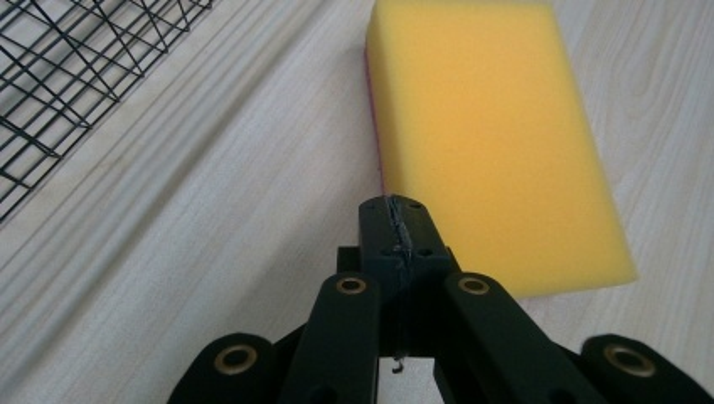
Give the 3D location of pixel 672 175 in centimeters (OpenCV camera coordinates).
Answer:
(14.3, -1.2, 16.4)

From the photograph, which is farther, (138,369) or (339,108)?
(339,108)

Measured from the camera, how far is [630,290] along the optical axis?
14.6cm

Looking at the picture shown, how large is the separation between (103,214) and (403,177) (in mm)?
102

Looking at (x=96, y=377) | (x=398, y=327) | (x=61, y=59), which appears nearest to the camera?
(x=398, y=327)

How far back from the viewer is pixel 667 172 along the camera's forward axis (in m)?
0.165

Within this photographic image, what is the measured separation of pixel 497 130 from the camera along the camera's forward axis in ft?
0.400

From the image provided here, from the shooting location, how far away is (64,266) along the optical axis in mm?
118

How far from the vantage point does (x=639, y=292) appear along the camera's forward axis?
14.7 centimetres

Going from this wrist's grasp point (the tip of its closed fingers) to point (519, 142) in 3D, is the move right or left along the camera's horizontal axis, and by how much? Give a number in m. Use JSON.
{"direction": "right", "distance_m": 0.045}

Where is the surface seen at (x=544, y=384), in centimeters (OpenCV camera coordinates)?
(2.5, 2.4, 4.8)

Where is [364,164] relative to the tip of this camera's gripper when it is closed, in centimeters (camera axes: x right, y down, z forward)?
(-0.7, -2.2, 3.0)

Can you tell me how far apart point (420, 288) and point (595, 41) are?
0.577 ft

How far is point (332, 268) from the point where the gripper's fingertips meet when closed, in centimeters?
3.0

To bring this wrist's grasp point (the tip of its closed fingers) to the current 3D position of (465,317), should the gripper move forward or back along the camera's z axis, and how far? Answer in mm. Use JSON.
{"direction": "back", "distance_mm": 52}

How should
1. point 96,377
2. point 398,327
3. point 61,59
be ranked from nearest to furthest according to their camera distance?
1. point 398,327
2. point 96,377
3. point 61,59

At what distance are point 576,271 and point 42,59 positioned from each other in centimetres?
20.0

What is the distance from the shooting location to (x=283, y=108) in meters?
0.144

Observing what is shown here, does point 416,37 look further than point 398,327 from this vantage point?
Yes

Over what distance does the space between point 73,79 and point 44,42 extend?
0.069ft

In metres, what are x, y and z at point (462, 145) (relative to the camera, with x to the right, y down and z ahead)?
(0.034, -0.018, 0.119)

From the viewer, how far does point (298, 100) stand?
146mm

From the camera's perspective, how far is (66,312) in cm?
11.5

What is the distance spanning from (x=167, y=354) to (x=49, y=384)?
0.109 ft

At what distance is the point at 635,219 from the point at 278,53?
0.167 m

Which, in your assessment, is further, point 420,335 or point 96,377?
point 96,377

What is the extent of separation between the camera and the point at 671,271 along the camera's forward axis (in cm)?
15.1
